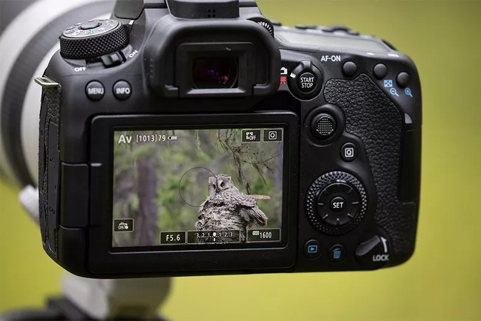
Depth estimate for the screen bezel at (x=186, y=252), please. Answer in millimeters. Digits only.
474
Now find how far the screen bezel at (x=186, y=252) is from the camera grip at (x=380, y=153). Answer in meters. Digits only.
0.083
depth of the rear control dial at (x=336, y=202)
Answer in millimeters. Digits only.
487
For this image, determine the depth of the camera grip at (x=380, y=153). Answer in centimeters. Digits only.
49.3
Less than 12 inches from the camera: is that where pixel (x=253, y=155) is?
no
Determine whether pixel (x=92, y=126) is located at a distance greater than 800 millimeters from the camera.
no
